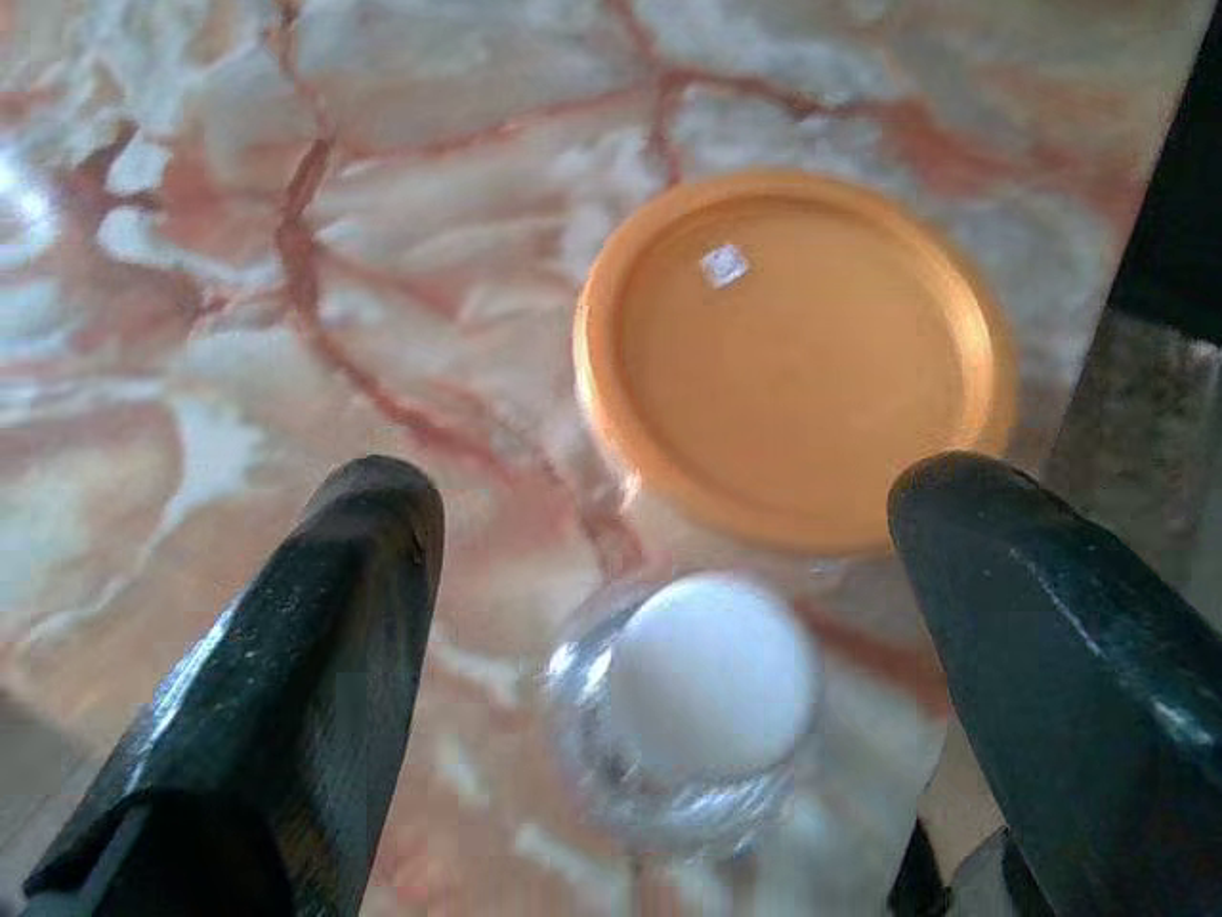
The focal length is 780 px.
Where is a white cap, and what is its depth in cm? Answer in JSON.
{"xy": [715, 673], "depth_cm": 10.3}
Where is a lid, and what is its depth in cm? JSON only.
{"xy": [787, 342], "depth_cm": 23.0}
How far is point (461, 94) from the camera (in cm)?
34.1
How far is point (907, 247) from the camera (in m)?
0.240
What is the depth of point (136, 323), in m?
0.284
